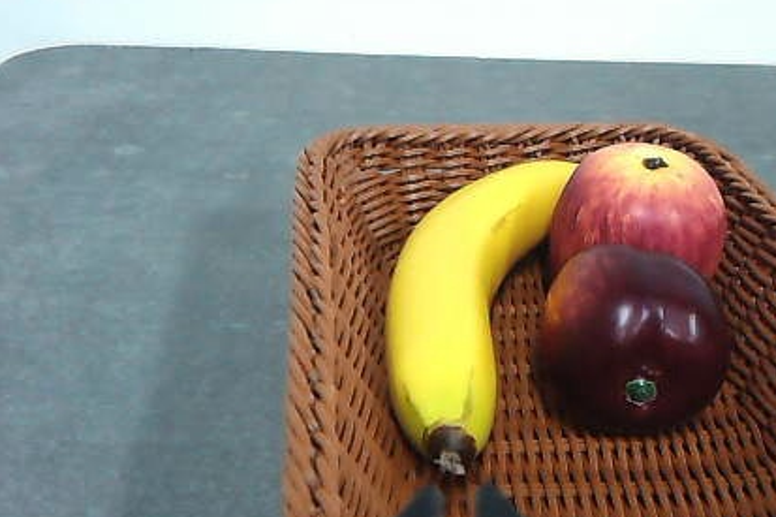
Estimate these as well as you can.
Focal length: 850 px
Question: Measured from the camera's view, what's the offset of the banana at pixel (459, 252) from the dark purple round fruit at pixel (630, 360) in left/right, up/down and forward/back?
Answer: left by 55 millimetres; up by 38 millimetres; forward by 46 millimetres

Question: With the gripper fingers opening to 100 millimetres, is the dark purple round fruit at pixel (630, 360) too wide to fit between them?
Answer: nope

